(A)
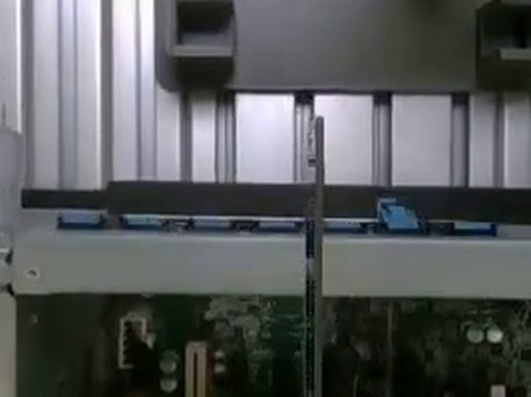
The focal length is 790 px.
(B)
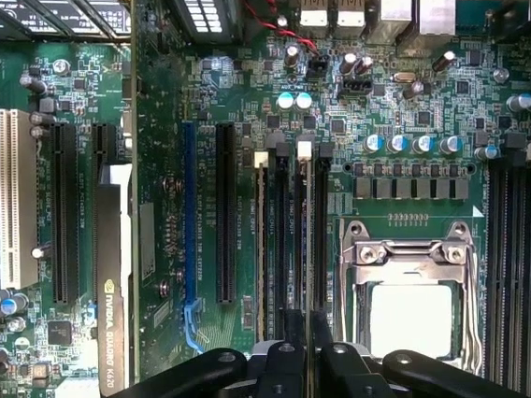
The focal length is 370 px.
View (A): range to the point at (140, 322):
355 mm
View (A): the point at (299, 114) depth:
396 mm
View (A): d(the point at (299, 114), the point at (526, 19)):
116 mm
